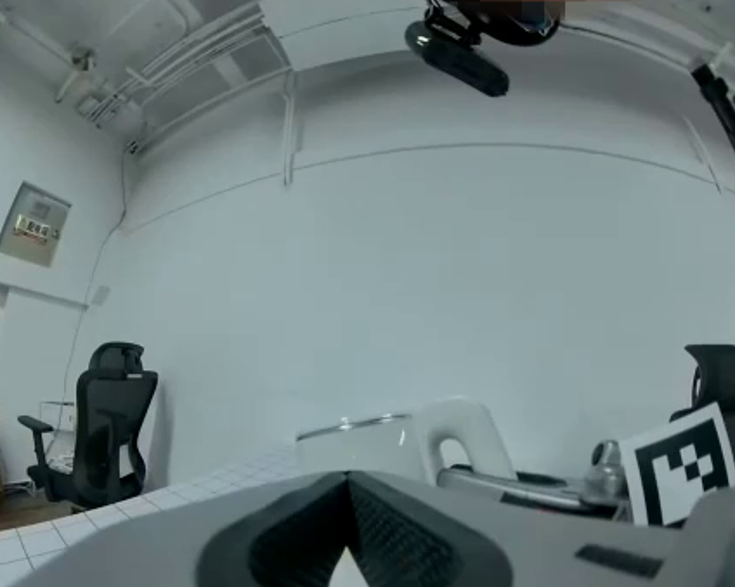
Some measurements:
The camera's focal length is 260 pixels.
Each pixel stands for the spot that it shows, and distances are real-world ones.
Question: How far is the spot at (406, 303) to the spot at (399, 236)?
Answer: around 0.296 meters

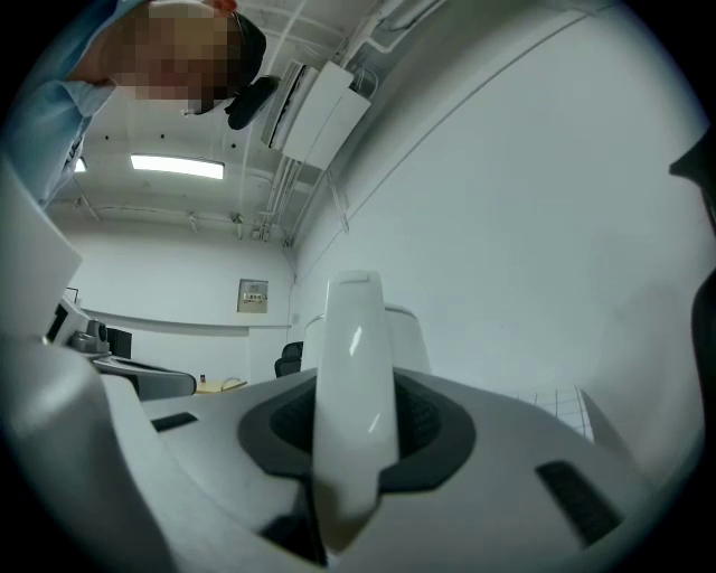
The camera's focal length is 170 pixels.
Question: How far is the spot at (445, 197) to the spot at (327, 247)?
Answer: around 1.228 meters

